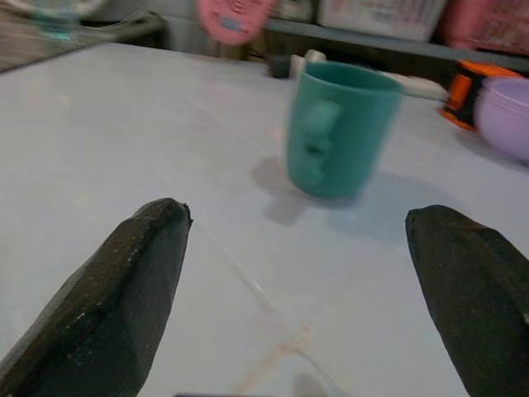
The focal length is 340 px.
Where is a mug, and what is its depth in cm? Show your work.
Location: (339, 129)
Endpoints: (290, 119), (382, 142)
Size in pixels = √((382 - 290)² + (142 - 119)²) = 95 px
True size ≈ 7.0 cm
Depth = focal length · true size / size in pixels = 340 · 7.0 / 95 = 25.1 cm
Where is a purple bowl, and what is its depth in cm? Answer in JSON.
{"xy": [504, 116], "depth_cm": 40.1}
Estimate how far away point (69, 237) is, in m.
0.20
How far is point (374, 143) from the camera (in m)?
0.24
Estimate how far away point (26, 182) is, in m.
0.25
